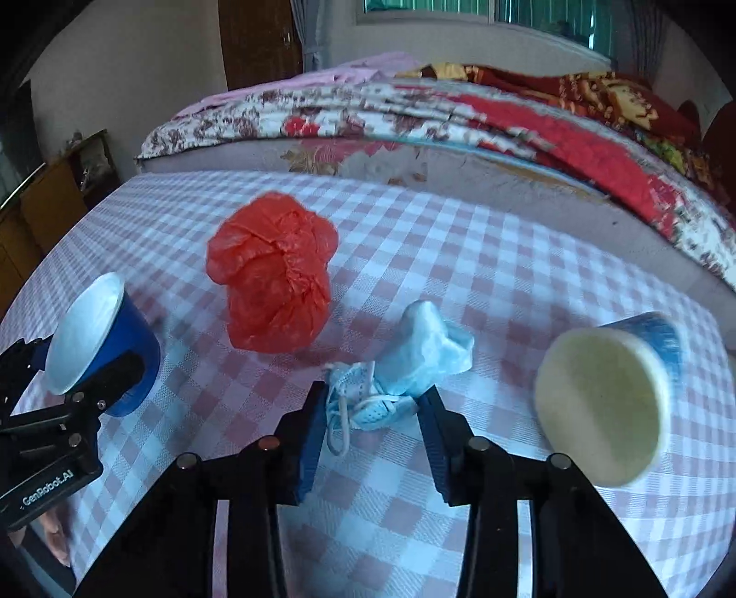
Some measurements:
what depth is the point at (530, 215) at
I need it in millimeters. roughly 267 millimeters
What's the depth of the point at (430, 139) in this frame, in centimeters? roughly 27.2 centimeters
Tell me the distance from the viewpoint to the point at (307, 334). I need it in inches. roughly 5.2 inches
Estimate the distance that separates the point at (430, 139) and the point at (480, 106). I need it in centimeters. roughly 8.7 centimeters
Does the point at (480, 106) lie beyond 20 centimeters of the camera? yes
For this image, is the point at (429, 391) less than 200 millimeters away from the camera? yes
